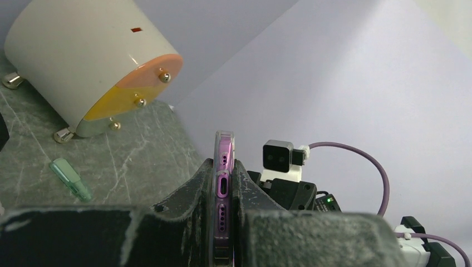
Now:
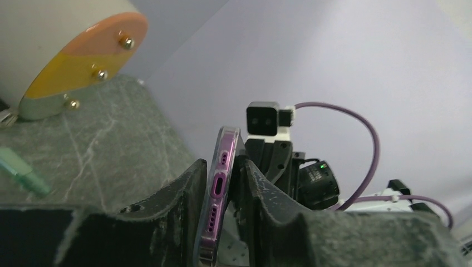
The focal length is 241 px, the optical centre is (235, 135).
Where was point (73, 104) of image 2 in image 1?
[116, 125]
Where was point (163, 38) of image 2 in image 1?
[194, 70]
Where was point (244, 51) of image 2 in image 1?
[266, 83]
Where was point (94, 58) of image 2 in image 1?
[138, 89]
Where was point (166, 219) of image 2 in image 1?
on the gripper
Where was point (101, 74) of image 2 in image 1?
[141, 101]
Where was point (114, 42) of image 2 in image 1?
[155, 76]
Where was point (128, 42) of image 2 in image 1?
[166, 77]
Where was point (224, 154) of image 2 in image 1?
moved
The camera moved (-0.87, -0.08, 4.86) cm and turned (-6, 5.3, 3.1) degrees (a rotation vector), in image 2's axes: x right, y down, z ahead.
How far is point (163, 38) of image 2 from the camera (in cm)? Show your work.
Match in image 1: (194, 70)
Lens distortion: small
With the camera's turn undone = (194, 70) rotated by (6, -5.3, -3.1) degrees = (164, 43)
Shift in y = 43 - 38 = 5 px, too small to triangulate
Depth ≈ 76.6 cm
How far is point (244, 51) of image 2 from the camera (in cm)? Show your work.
Match in image 1: (266, 83)
Lens distortion: small
With the camera's turn undone = (266, 83) rotated by (6, -5.3, -3.1) degrees = (240, 55)
Shift in x = 240 - 244 = -4 px, too small to triangulate
Depth ≈ 81.1 cm
